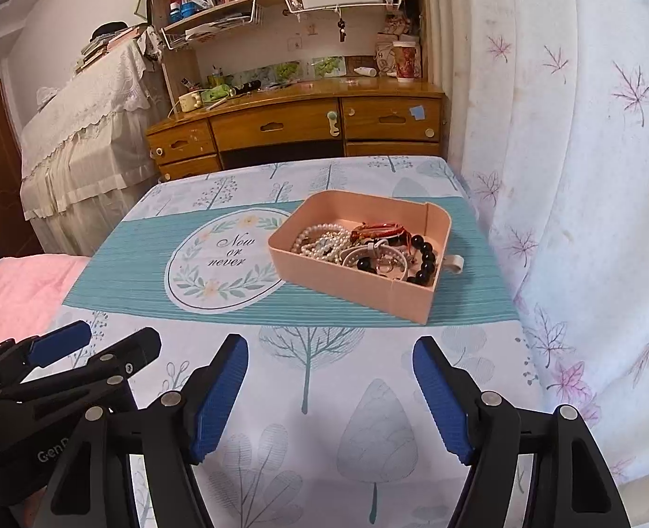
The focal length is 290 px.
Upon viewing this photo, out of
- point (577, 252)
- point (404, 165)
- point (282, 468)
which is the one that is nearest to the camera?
point (282, 468)

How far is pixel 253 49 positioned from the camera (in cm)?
116.6

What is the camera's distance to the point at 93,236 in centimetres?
127.3

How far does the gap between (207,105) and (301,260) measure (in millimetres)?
1130

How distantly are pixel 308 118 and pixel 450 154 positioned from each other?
19.25 inches

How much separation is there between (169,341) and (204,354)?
5.2 centimetres

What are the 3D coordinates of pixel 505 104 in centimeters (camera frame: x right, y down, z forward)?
(35.6, -31.8, 42.5)

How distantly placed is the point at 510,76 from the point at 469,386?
568 millimetres

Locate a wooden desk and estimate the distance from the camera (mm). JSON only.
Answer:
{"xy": [299, 125], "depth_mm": 933}

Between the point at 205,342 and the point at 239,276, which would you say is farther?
the point at 239,276

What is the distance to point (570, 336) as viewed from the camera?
0.940ft

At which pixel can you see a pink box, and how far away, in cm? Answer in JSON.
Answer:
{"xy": [341, 285], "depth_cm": 27.8}

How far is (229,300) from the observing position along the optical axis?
312mm

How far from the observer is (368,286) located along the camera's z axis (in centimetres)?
26.1

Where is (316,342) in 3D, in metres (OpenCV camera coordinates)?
(-0.007, 0.072, 0.259)

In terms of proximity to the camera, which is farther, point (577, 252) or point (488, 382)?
point (577, 252)

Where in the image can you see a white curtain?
[576, 181]

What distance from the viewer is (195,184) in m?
0.57

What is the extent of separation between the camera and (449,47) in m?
0.67

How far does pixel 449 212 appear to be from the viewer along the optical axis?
0.38 m
